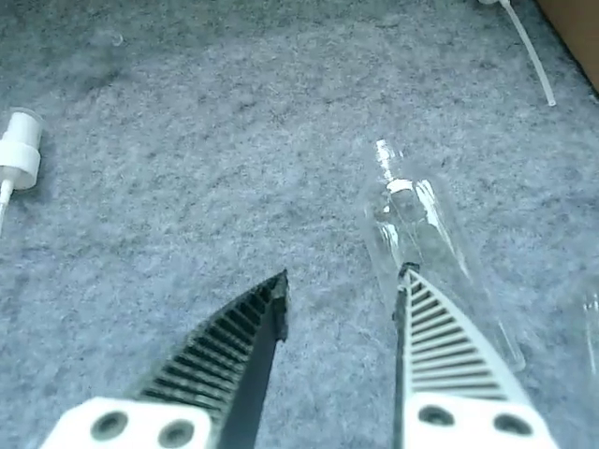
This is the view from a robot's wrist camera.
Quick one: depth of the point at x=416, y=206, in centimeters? 21.1cm
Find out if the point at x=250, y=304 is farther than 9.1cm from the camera yes
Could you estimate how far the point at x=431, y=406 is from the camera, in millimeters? 77mm
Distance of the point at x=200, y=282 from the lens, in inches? 7.8in
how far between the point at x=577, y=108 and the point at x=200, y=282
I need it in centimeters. 22.1cm
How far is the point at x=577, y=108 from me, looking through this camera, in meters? 0.232m
